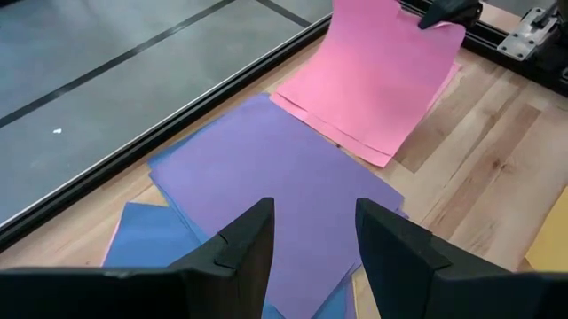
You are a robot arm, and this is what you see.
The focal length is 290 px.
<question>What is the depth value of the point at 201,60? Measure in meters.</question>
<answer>about 2.023 m</answer>
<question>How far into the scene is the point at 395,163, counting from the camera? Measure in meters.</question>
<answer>about 0.443 m</answer>
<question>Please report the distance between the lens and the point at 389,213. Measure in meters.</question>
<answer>about 0.091 m</answer>
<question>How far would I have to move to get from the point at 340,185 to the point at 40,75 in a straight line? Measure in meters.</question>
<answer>about 2.456 m</answer>
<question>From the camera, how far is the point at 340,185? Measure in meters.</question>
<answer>about 0.424 m</answer>
